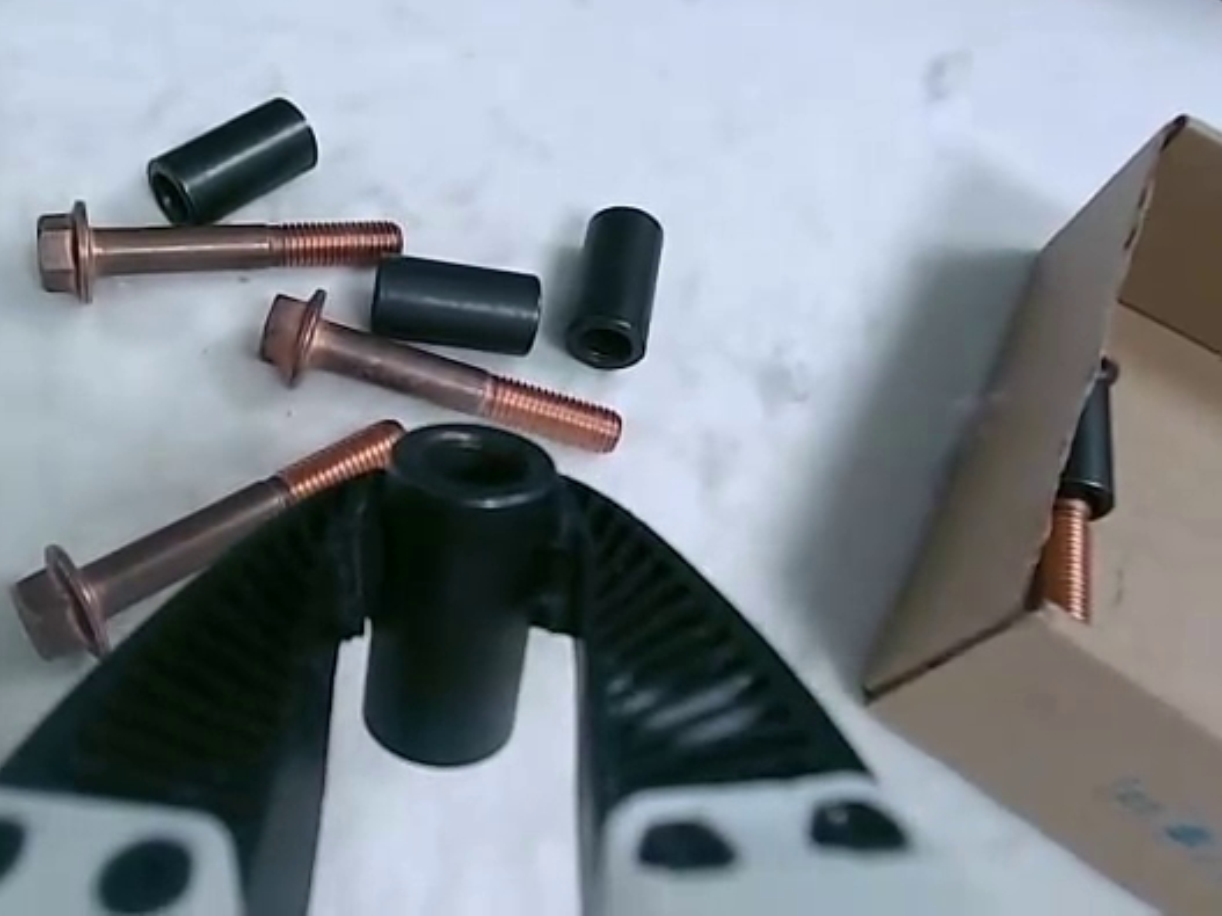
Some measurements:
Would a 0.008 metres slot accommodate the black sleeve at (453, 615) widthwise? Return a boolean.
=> False
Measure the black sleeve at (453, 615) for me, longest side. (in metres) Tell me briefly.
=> It's about 0.043 metres long.
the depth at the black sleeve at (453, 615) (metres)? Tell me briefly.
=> The camera is 0.122 metres from the black sleeve at (453, 615).
